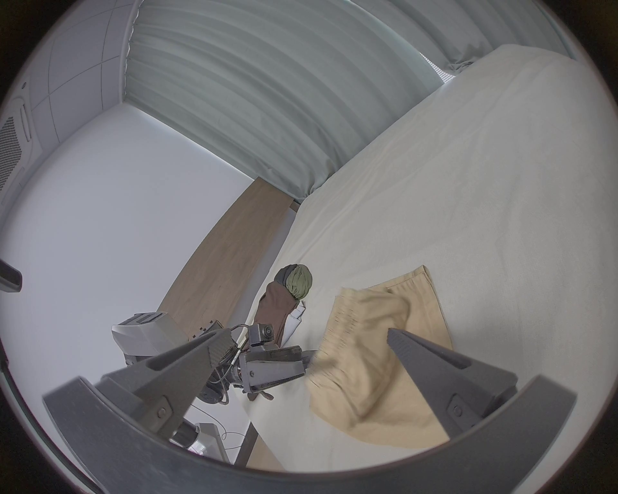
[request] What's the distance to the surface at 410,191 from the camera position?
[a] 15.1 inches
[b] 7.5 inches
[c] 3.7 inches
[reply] a
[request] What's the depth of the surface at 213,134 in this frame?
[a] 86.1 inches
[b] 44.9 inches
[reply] b
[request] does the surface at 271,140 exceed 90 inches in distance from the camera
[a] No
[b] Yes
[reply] a
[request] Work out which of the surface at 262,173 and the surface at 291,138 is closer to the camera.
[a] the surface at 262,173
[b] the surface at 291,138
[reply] b
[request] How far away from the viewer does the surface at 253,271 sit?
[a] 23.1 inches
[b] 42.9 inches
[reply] b
